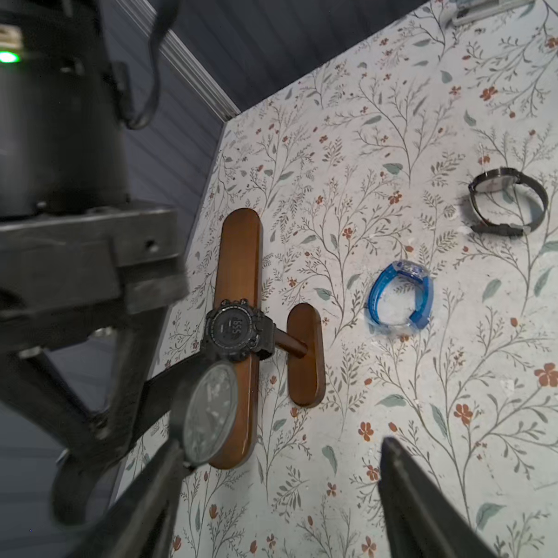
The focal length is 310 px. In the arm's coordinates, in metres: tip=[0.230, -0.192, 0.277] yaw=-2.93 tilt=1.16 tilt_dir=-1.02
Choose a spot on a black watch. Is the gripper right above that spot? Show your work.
Black watch: pixel (493, 181)
Spot straight below the gripper: (458, 479)
Error right in the image ≈ 0.114 m
Error up in the image ≈ 0.252 m
Image right, in the arm's axes = (cos(yaw), sin(yaw)) = (cos(-2.93), sin(-2.93)) = (-0.978, -0.210)
Image up, in the arm's axes = (-sin(yaw), cos(yaw)) = (0.210, -0.978)
Move = error right · image right + error up · image up = 0.114 · (-0.978, -0.210) + 0.252 · (0.210, -0.978) = (-0.059, -0.270) m
Target = tip + move = (0.230, -0.192) + (-0.059, -0.270) = (0.171, -0.462) m
Length of the move = √((-0.059)² + (-0.270)²) = 0.276 m
Lined up (within 0.02 m)? 0.276 ≥ 0.02, so no
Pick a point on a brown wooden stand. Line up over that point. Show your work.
Brown wooden stand: pixel (238, 277)
Spot straight below the gripper: (458, 479)
Error right in the image ≈ -0.124 m
Error up in the image ≈ 0.164 m
Image right, in the arm's axes = (cos(yaw), sin(yaw)) = (cos(-2.93), sin(-2.93)) = (-0.978, -0.210)
Image up, in the arm's axes = (-sin(yaw), cos(yaw)) = (0.210, -0.978)
Move = error right · image right + error up · image up = -0.124 · (-0.978, -0.210) + 0.164 · (0.210, -0.978) = (0.156, -0.134) m
Target = tip + move = (0.230, -0.192) + (0.156, -0.134) = (0.386, -0.326) m
Length of the move = √(0.156² + (-0.134)²) = 0.206 m
Lined up before moving (within 0.02 m)? 0.206 ≥ 0.02, so no
